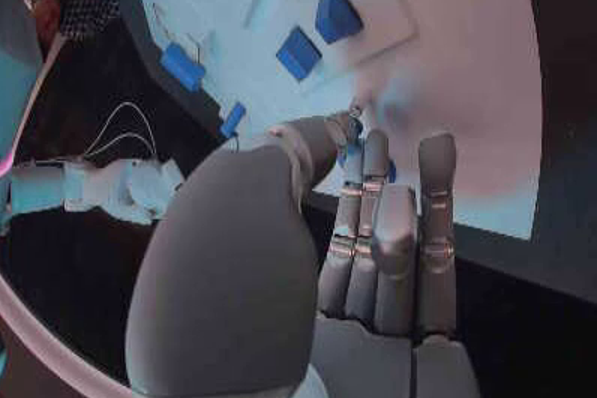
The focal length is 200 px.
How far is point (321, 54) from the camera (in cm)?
11.7
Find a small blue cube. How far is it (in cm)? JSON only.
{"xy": [299, 54], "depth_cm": 11.1}
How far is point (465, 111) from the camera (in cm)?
9.2
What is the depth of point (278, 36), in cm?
12.9
